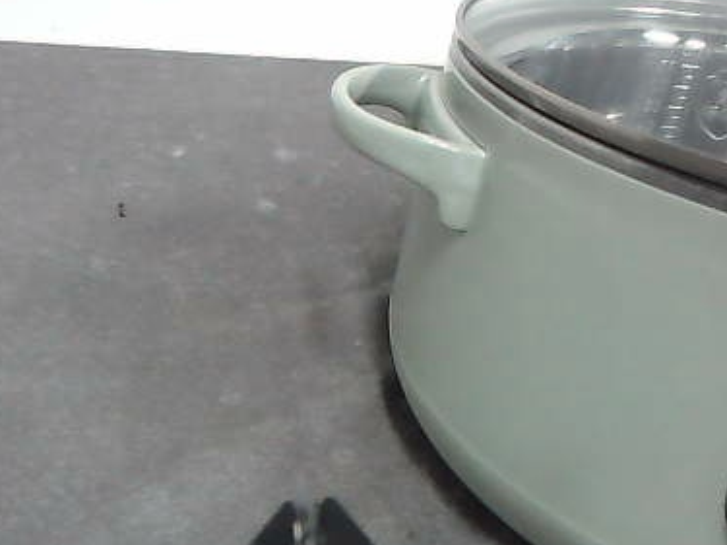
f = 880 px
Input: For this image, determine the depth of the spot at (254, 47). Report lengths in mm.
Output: 728 mm
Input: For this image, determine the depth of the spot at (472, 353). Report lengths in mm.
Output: 260 mm
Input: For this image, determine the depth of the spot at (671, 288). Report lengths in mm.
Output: 205 mm
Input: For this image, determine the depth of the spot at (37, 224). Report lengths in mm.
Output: 436 mm
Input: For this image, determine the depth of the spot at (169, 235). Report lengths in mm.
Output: 442 mm
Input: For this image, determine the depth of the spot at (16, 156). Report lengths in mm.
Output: 505 mm
